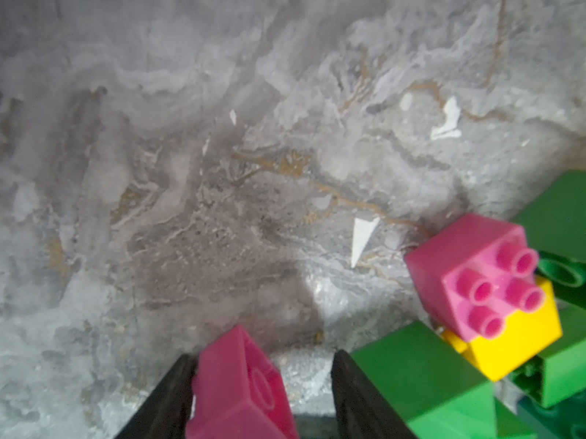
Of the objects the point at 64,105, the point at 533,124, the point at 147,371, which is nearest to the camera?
the point at 64,105

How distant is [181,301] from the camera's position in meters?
0.084

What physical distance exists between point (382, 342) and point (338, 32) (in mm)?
112

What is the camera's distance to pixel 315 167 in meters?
0.087

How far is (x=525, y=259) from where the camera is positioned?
9.4 centimetres

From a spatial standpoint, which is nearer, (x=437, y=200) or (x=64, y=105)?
(x=64, y=105)

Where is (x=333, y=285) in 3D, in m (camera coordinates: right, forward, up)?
(0.015, 0.101, -0.025)

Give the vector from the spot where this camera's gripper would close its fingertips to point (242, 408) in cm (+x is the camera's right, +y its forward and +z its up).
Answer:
(0.0, -3.0, 0.7)

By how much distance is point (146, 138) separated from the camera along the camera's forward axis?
69mm

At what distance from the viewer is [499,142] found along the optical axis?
106mm

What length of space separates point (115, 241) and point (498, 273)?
5.16 inches

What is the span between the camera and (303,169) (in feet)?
0.280

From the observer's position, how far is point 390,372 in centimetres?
10.1

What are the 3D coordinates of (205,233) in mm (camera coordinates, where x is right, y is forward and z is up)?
(-30, 81, -5)

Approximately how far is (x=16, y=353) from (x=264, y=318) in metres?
0.086

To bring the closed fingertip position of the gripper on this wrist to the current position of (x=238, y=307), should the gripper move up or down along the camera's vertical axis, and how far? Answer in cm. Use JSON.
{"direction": "up", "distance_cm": 2.2}

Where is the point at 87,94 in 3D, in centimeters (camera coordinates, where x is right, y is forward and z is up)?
(-5.7, 6.2, 3.3)

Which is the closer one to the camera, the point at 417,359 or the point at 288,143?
the point at 288,143

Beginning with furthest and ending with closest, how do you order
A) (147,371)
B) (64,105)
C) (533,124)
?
(533,124), (147,371), (64,105)

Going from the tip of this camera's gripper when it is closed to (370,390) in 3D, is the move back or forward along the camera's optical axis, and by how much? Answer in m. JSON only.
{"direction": "back", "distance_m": 0.017}

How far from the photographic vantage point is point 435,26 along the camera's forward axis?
0.087 m

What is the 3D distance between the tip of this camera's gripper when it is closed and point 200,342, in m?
0.025

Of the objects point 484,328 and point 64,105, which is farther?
point 484,328

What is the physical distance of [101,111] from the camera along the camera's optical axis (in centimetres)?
6.4

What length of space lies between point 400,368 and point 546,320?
65mm

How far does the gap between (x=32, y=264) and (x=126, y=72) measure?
6.3 cm
